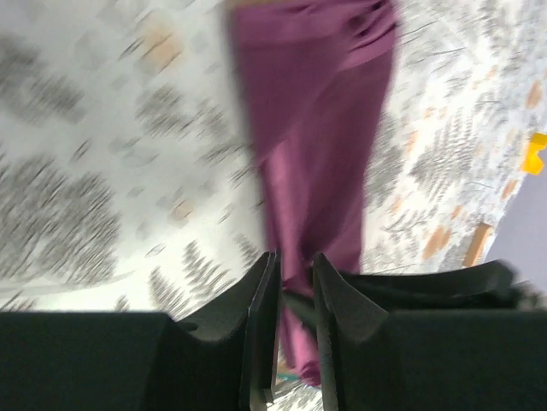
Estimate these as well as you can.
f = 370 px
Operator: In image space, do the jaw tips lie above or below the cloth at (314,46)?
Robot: below
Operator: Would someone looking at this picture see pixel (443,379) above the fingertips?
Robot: no
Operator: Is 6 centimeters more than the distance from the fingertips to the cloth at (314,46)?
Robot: no
